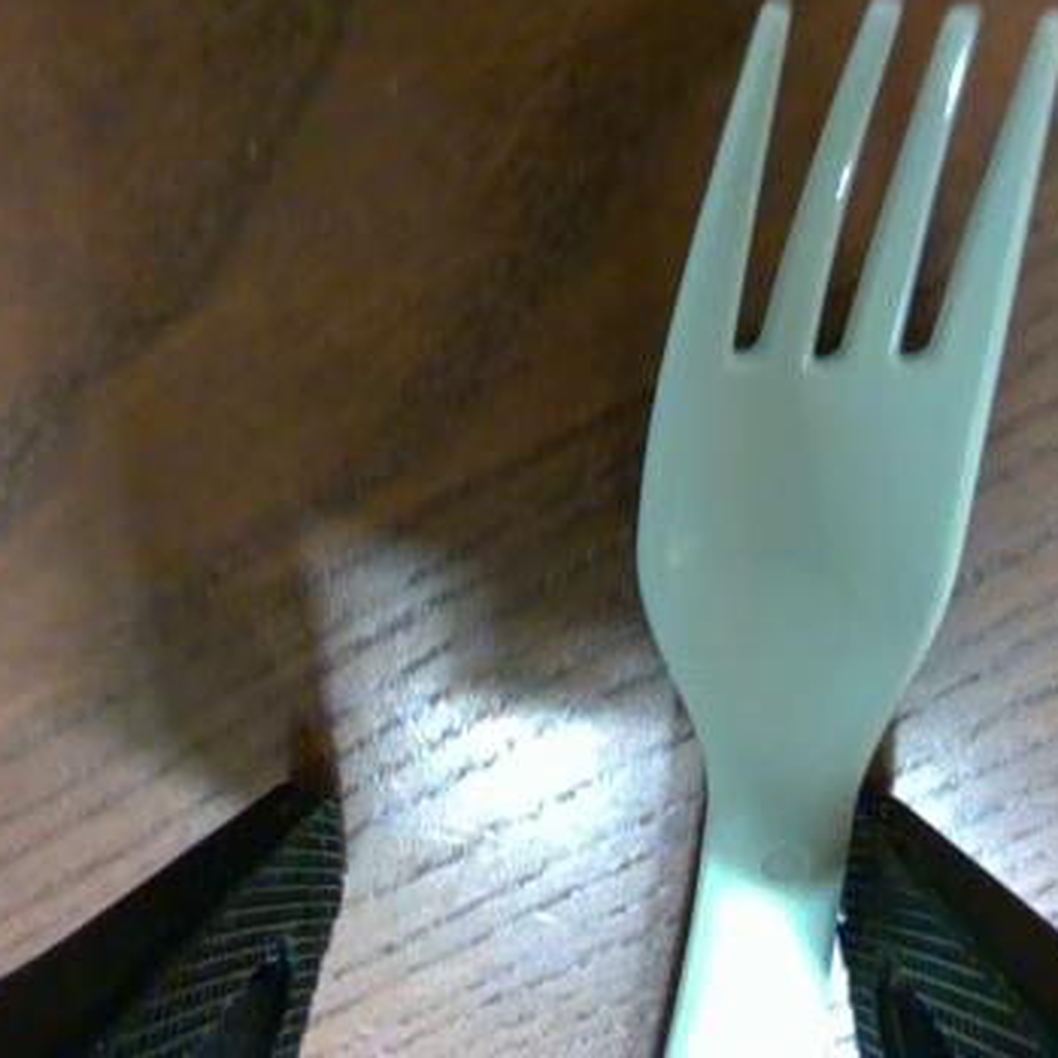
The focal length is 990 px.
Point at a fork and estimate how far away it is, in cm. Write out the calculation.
Pixel: (816, 450)
Opposite edges: (643, 489), (958, 553)
Apparent size = sqrt((958 - 643)**2 + (553 - 489)**2) = 321 px
True size ~ 2.5 cm
Distance = focal length * true size / apparent size = 990 * 2.5 / 321 = 7.7 cm
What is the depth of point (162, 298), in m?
0.076
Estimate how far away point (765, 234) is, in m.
0.072
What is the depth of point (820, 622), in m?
0.078
